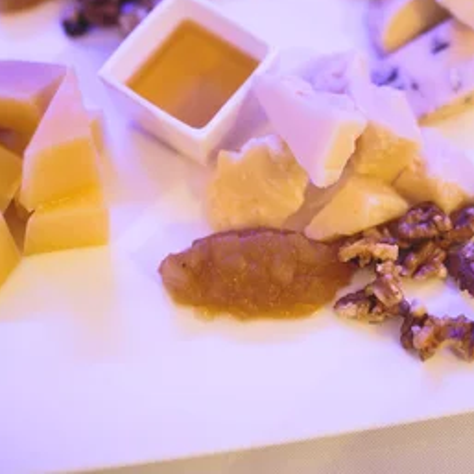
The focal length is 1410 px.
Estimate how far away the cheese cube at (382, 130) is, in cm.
59.8
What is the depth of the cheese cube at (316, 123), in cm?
58.8
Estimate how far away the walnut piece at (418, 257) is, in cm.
59.7
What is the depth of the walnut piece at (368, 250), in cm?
59.3
